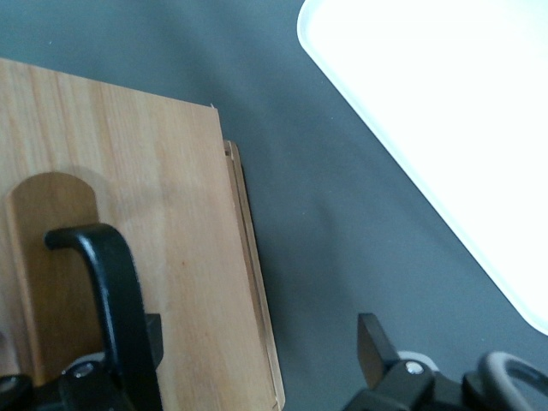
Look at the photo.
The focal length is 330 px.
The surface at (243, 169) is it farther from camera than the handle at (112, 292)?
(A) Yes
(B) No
A
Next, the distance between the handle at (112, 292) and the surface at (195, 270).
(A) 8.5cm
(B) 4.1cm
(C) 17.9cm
A
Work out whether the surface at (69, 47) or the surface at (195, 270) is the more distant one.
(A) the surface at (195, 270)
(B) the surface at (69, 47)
B
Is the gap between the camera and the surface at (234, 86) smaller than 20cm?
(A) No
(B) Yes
A
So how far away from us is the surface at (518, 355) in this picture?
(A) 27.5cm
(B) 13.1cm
A
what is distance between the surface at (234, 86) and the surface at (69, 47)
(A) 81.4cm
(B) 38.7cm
B
